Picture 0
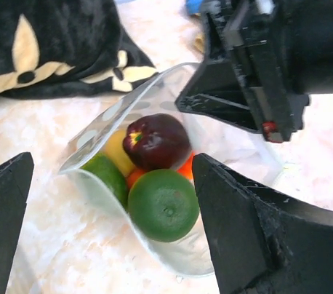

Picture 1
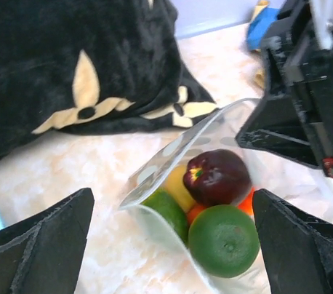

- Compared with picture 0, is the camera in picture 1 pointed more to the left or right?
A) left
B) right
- A)
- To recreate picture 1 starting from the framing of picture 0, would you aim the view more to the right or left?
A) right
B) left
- B)
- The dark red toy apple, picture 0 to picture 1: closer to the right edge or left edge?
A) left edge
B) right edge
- B)
